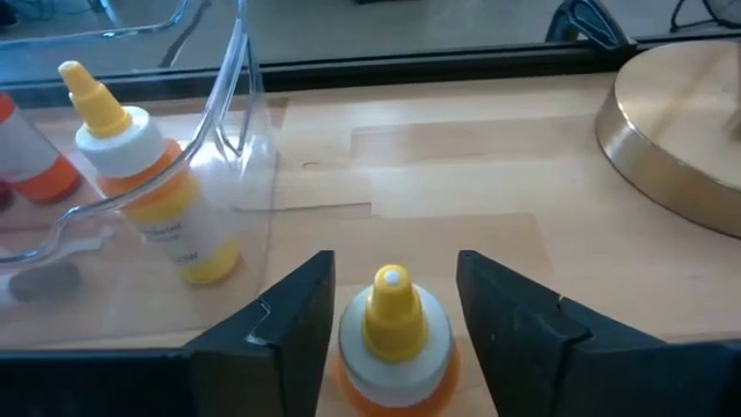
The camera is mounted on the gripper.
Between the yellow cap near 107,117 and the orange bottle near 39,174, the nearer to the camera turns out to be the yellow cap.
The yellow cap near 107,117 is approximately 1.2cm in width.
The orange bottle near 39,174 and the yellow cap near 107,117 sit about 15.5cm from each other.
